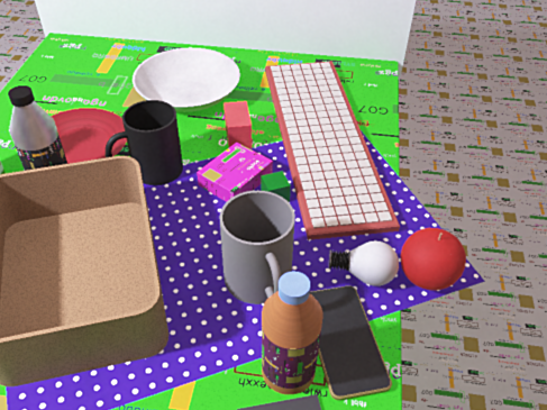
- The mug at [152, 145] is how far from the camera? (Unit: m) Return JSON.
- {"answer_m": 0.820}
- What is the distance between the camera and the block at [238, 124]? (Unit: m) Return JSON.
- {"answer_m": 0.908}
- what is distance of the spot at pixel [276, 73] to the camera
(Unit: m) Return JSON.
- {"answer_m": 1.069}
